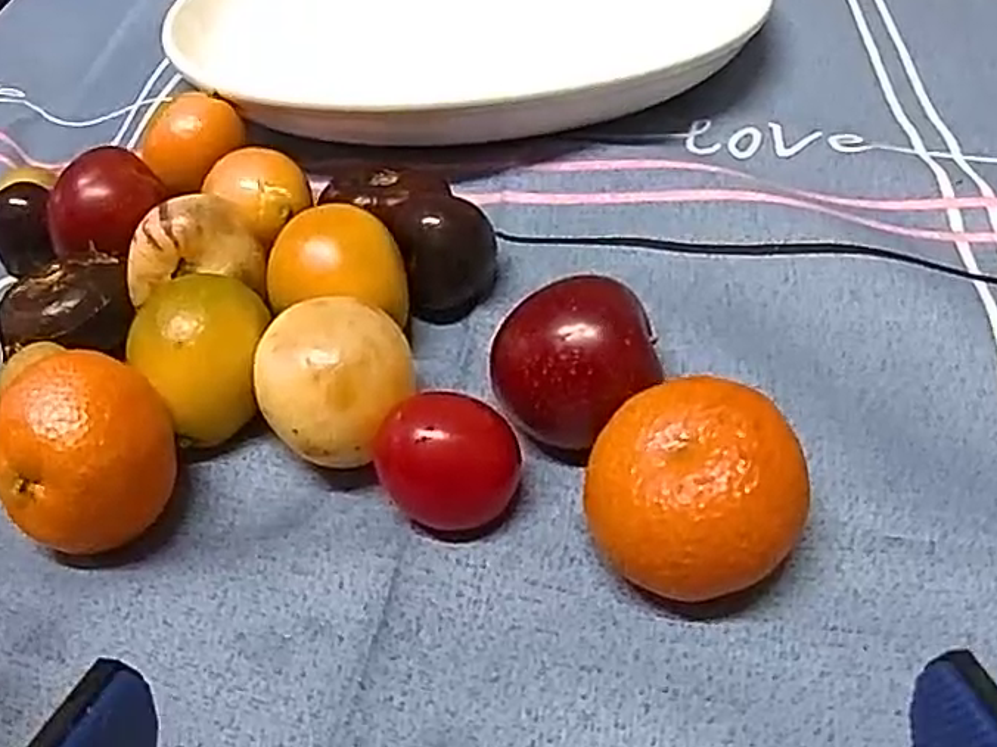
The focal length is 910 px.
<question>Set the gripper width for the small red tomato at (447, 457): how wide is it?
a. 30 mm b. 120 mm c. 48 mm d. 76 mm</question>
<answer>a</answer>
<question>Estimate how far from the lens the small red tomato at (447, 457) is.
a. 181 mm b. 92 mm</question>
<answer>a</answer>
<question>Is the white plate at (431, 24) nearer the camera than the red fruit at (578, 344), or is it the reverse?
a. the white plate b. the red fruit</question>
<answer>b</answer>
